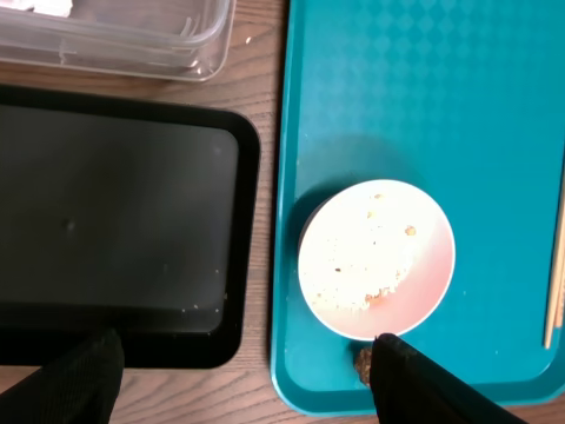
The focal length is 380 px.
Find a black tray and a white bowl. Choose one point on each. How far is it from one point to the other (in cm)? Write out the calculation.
Black tray: pixel (59, 212), depth ≈ 28.5 cm
White bowl: pixel (377, 257), depth ≈ 31.0 cm
Offset across the image ≈ 24.9 cm
Depth offset = 31.0 − 28.5 = 2.5 cm
Distance = √(offset across the image² + depth offset²) = √(24.9² + 2.5²) = 25.0 cm
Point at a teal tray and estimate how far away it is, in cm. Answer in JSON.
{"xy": [483, 106], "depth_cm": 32.2}
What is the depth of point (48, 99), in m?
0.266
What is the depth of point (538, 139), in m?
0.334
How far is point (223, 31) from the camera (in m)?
0.283
